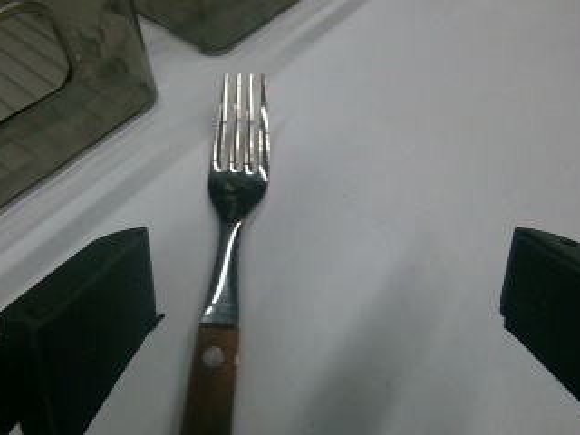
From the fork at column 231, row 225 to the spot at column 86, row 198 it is 6 cm.
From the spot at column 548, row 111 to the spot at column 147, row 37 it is 21 cm.
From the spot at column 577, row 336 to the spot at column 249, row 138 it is 14 cm.
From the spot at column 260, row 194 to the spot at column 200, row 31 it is 9 cm.
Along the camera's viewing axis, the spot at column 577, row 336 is 7 cm out.
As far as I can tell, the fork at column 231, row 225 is 15 cm from the camera.
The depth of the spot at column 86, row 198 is 16 cm.
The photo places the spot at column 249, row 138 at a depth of 18 cm.
